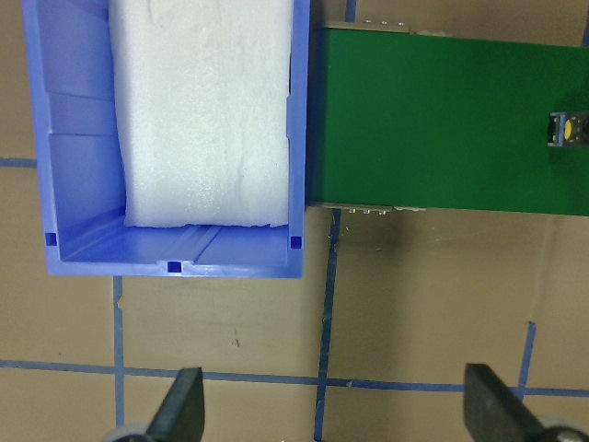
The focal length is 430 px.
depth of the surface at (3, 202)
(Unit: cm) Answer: approximately 46.5 cm
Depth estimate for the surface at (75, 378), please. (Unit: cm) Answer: approximately 50.8 cm
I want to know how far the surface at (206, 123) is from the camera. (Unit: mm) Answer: approximately 415 mm
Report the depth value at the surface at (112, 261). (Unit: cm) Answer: approximately 34.0 cm
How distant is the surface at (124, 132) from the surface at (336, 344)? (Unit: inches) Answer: approximately 12.9 in
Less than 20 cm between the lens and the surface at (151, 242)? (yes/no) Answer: no
